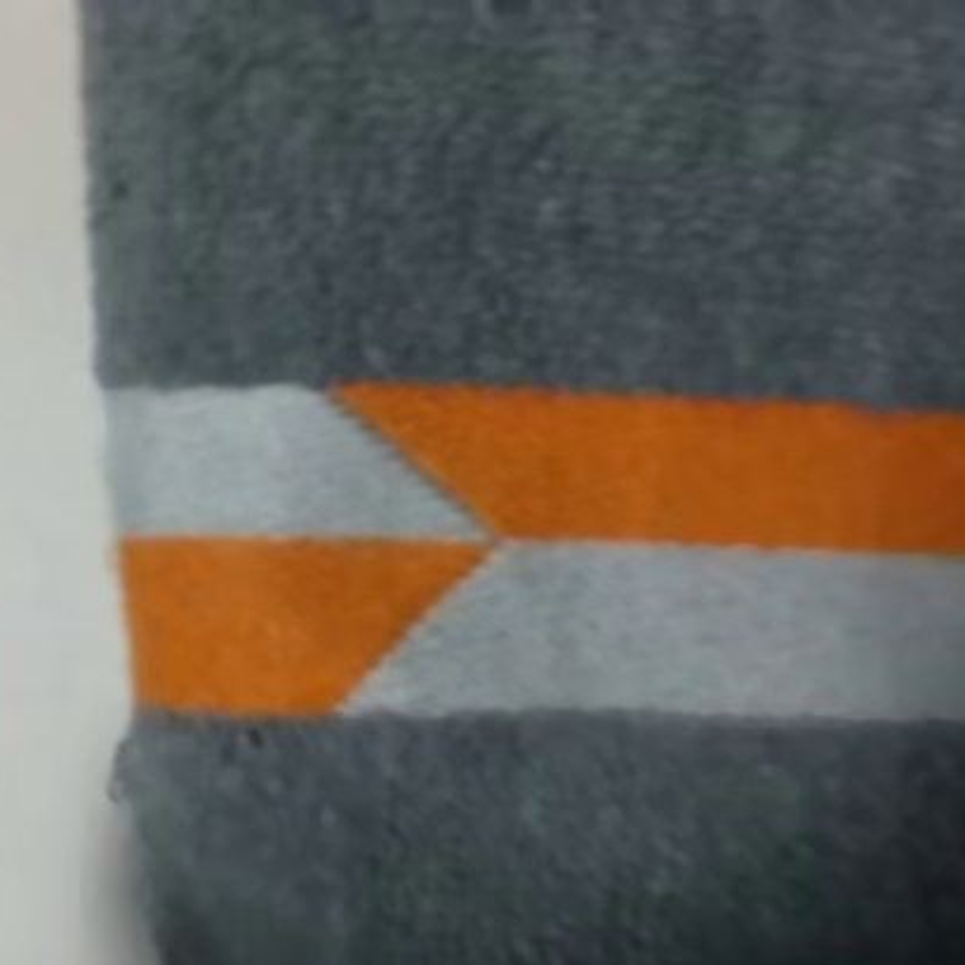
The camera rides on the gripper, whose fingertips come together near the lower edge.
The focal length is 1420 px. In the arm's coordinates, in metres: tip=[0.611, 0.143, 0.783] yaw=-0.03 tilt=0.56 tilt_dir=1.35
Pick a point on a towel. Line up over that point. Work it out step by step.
Towel: at (620, 389)
Going straight down, the gripper lands at: (399, 896)
Gap right in the picture ≈ 0.023 m
Gap up in the picture ≈ 0.052 m
Picture right, in the arm's axes = (cos(yaw), sin(yaw)) = (cos(-0.03), sin(-0.03)) = (1.000, -0.030)
Picture up, in the arm's axes = (-sin(yaw), cos(yaw)) = (0.030, 1.000)
Move = gap right · picture right + gap up · picture up = 0.023 · (1.000, -0.030) + 0.052 · (0.030, 1.000) = (0.025, 0.051) m
Target = tip + move = (0.611, 0.143) + (0.025, 0.051) = (0.636, 0.194) m
Distance to move = √(0.025² + 0.051²) = 0.057 m
Lined up before the move (within 0.02 m)? 0.057 ≥ 0.02, so no
